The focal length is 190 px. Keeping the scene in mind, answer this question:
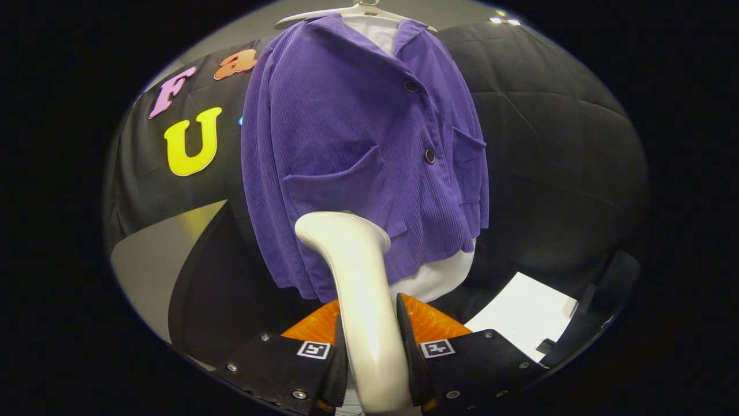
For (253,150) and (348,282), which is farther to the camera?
(253,150)

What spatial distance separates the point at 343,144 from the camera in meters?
0.199

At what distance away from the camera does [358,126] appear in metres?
0.199

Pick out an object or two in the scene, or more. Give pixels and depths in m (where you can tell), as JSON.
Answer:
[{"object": "purple corduroy jacket", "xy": [358, 144], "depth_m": 0.204}, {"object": "white shirt", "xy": [436, 277]}, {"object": "white garment steamer", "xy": [355, 271], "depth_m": 0.121}, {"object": "white sheet", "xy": [525, 315]}, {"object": "white hanger", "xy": [361, 10]}]

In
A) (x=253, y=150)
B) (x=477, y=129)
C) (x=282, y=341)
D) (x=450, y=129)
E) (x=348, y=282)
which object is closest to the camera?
(x=282, y=341)

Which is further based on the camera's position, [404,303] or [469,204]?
[469,204]

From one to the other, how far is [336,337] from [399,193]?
0.193 metres

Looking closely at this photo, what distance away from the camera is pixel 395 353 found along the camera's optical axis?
0.076 m

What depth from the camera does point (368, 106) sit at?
7.73 inches

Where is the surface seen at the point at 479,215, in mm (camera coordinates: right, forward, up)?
(195, 316, 0)

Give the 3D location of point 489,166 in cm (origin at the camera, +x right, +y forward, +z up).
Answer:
(44.1, 60.8, 21.5)

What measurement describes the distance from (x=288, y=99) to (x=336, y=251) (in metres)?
0.198

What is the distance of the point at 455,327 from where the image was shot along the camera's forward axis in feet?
0.271

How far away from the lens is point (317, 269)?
224mm

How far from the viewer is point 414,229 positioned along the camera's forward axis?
0.241m

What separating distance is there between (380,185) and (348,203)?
4.6 centimetres

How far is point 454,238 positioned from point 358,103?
0.235 m

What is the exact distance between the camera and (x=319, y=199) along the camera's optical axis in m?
0.203
